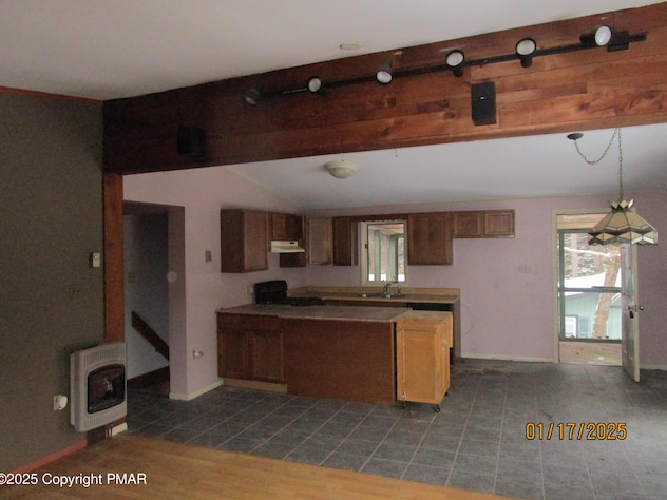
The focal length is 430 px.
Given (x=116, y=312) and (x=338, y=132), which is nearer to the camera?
(x=338, y=132)

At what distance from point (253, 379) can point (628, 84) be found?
14.2ft

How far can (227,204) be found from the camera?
17.4ft

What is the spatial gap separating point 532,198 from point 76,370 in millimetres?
5629

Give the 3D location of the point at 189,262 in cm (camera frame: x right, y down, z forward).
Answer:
(-155, 13, 467)

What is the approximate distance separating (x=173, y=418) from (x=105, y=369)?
3.24 feet

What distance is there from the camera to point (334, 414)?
4.18m

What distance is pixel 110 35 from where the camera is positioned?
7.20 ft

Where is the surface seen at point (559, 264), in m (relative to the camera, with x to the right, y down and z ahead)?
(4.08, 0.26, 7.83)

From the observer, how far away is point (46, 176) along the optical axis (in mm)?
3193

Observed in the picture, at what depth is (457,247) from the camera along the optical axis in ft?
20.8

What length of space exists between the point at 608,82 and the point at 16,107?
11.9 feet

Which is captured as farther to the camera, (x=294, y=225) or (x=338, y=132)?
(x=294, y=225)

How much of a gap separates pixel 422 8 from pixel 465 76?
1.55 ft

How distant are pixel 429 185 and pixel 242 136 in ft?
10.8

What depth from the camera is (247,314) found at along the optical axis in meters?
4.93

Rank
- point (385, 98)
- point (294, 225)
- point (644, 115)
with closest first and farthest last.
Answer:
point (644, 115) → point (385, 98) → point (294, 225)

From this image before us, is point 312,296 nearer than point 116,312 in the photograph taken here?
No

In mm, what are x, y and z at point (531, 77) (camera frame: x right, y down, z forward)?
(986, -859, 2164)

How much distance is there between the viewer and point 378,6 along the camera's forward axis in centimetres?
194

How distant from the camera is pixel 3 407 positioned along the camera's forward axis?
2909 millimetres

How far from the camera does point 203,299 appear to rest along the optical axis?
487cm

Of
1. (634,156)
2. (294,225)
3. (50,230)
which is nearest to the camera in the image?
(50,230)
